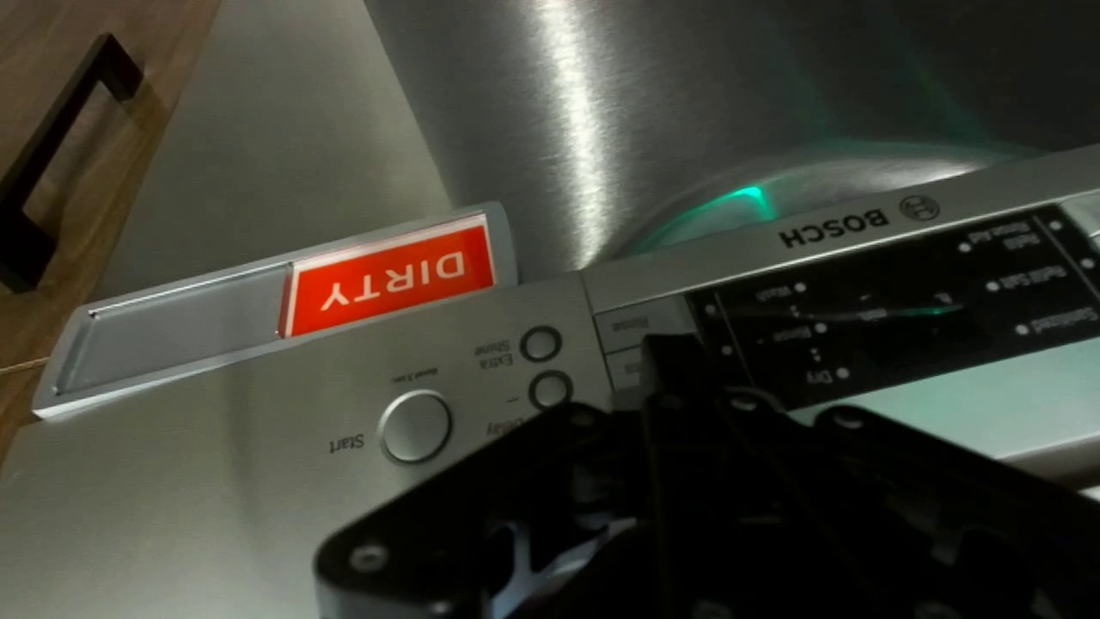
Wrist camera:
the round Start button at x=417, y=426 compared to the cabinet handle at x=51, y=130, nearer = round Start button
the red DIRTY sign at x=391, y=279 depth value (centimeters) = 23.7
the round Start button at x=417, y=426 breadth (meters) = 0.022
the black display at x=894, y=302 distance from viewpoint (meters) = 0.187
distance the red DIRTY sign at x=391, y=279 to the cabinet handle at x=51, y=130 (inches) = 10.5
